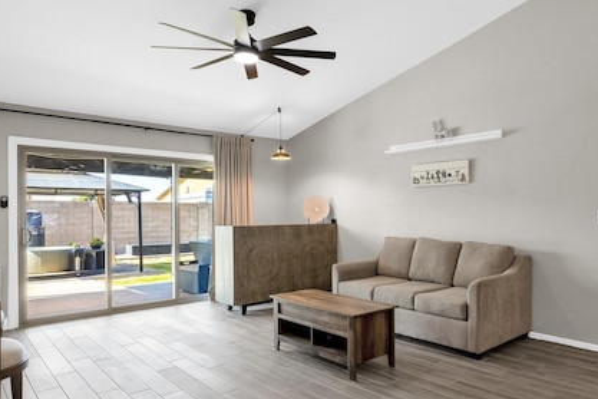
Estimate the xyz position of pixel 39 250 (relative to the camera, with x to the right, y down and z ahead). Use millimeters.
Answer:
(-3104, 629, 5642)

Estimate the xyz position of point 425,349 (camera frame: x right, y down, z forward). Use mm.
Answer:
(1208, 1427, 3948)

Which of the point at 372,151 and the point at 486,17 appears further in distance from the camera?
the point at 372,151

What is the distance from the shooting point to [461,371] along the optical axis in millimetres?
3355

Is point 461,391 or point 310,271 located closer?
point 461,391

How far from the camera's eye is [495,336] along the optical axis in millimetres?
3705

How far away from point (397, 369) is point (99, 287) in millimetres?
4307

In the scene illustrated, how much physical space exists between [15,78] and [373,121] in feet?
13.5

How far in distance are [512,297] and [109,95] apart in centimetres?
501

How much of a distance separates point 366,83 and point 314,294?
3088 mm

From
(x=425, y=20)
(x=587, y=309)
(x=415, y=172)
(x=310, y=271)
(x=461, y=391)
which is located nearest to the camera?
(x=461, y=391)

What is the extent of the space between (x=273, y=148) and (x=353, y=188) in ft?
5.96

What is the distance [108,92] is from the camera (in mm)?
5383

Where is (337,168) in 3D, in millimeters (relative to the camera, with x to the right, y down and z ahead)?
(618, -465, 6596)

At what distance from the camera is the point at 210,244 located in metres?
6.76

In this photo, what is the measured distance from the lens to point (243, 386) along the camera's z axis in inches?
128

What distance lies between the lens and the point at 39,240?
5.64 meters

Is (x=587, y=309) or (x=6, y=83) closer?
(x=587, y=309)

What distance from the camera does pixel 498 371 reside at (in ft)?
10.9

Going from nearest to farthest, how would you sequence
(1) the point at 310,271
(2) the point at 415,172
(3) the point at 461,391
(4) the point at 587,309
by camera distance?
(3) the point at 461,391 < (4) the point at 587,309 < (2) the point at 415,172 < (1) the point at 310,271

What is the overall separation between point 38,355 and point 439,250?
412 cm

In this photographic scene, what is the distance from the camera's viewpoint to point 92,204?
5.99 m

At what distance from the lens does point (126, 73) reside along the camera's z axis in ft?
16.3
